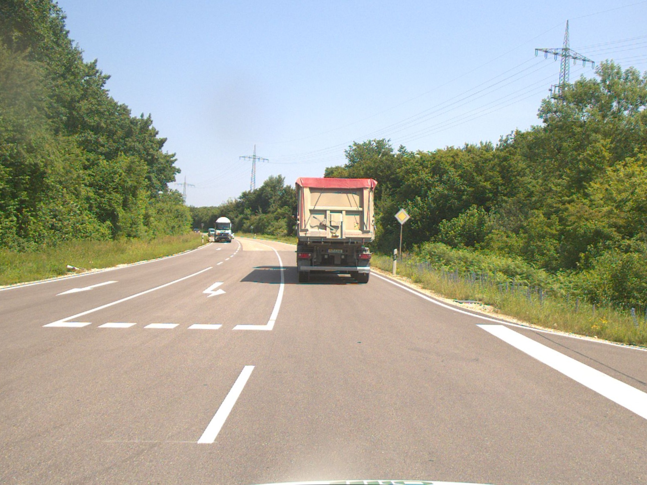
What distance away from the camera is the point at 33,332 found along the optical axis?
34.7 ft

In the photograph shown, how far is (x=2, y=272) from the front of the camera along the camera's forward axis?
75.7ft

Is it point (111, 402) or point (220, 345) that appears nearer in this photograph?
point (111, 402)

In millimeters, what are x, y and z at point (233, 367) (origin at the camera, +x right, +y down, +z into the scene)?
(-1081, 1433, 7912)

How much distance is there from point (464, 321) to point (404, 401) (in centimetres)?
651

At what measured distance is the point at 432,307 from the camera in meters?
15.2

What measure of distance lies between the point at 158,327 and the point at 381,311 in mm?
5151

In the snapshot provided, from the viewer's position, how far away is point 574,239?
23.2 metres

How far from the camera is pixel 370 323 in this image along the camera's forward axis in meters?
12.2

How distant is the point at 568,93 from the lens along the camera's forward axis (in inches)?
1406

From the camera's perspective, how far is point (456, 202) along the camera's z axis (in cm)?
5014

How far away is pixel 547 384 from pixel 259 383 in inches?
126

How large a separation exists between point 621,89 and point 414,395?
31.2m

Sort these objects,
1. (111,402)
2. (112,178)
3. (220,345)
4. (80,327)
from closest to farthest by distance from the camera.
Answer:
(111,402), (220,345), (80,327), (112,178)

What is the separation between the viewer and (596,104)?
115 feet

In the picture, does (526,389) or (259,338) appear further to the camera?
(259,338)

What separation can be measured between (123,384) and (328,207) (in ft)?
47.4

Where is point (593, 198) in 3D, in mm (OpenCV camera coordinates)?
(11360, -1778, 27064)

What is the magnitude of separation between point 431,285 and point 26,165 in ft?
60.2

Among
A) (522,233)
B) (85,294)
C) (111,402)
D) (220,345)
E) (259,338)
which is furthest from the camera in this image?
(522,233)

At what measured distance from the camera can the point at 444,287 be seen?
65.3 ft

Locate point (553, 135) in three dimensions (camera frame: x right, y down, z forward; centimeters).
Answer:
(1375, -613, 3860)

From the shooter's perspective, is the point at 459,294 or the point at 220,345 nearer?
the point at 220,345
